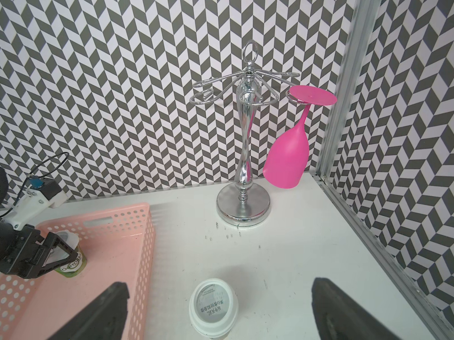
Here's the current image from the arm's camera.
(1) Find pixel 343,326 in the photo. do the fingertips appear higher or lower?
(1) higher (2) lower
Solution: 1
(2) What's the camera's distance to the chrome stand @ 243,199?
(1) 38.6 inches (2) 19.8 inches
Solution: 2
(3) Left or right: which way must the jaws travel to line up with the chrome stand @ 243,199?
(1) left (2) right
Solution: 2
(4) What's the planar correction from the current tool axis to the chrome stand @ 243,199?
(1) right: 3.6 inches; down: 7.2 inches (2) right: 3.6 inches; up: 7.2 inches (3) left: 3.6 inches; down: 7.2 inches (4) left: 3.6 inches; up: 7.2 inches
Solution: 1
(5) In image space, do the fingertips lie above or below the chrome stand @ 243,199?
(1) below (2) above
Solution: 1
